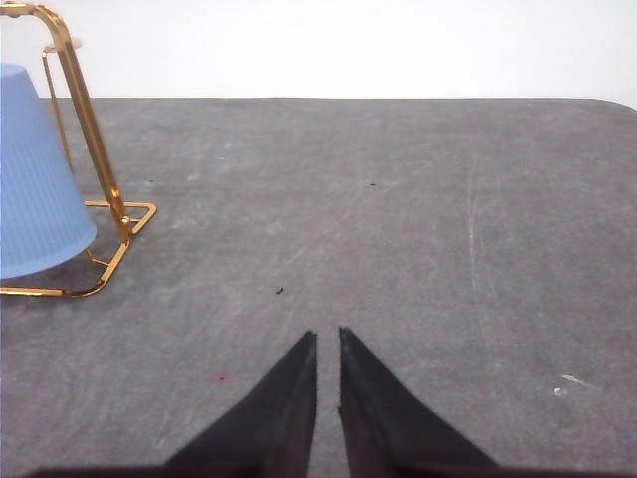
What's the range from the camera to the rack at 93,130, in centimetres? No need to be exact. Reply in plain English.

Roughly 31 cm.

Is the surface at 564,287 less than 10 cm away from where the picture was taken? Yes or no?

no

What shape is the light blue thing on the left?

Roughly cylindrical, like a cup

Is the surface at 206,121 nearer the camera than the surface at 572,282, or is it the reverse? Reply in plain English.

Going with the surface at 572,282.

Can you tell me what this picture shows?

A mostly bare, dark grey surface with a light blue, ribbed object and a gold-coloured metal frame at the left edge, a pale background behind, and dark gripper fingers in the foreground.

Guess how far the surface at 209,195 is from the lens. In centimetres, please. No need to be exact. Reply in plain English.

About 43 cm.

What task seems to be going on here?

No clear task is visible, as the gripper is empty and isn't touching anything.

